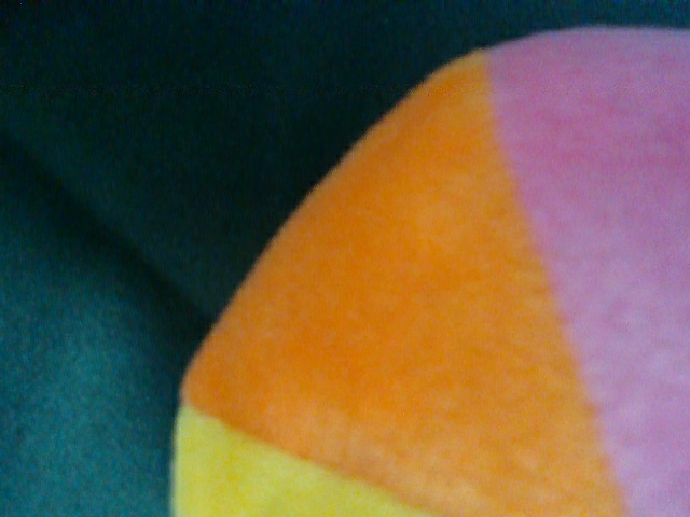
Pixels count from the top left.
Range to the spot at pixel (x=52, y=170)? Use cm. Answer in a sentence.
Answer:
From the viewpoint of this photo, the spot at pixel (x=52, y=170) is 13.0 centimetres away.
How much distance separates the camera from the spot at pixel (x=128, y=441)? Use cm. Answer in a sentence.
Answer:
From where the picture was taken, the spot at pixel (x=128, y=441) is about 12.9 centimetres away.
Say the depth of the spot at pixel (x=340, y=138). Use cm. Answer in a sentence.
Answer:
The spot at pixel (x=340, y=138) sits 12.9 centimetres from the camera.
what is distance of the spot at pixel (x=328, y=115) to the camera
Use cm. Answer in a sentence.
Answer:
As far as I can tell, the spot at pixel (x=328, y=115) is 12.9 centimetres from the camera.
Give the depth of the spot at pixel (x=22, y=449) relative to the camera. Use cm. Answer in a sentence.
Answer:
The depth of the spot at pixel (x=22, y=449) is 13.0 centimetres.
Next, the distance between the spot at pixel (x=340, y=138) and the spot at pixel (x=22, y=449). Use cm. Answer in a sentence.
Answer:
A string stretched from the spot at pixel (x=340, y=138) to the spot at pixel (x=22, y=449) would measure 8.7 centimetres.
